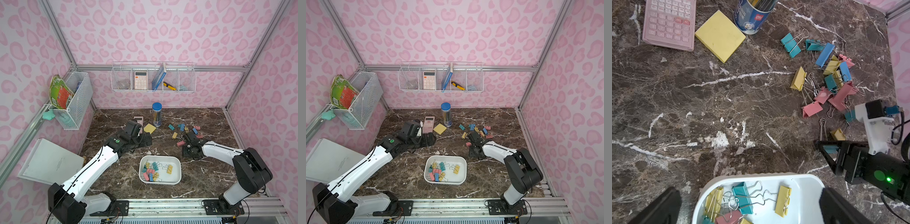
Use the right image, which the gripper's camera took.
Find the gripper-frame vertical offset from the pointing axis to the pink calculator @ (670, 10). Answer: 11.5 cm up.
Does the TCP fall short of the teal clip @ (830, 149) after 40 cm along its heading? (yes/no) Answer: No
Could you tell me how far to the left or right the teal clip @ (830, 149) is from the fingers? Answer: Just about 18.4 cm right.
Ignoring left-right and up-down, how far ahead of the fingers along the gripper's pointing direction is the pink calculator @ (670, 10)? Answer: 25.5 cm along the approach axis.
